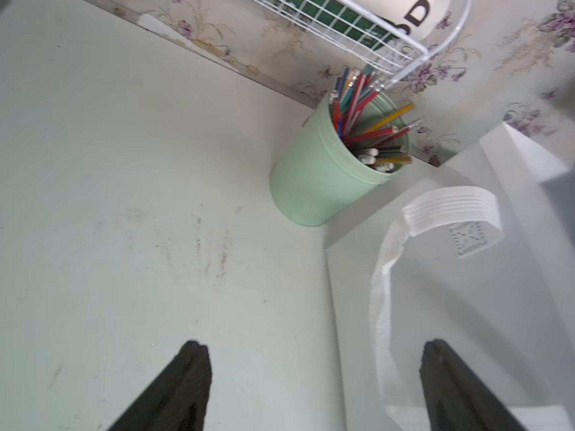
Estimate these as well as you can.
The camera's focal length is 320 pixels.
<question>How much more must the gripper move forward for its fingers to be level with the green pencil cup at (317, 176)? Reply in plain English.</question>
<answer>Roughly 0.234 m.</answer>
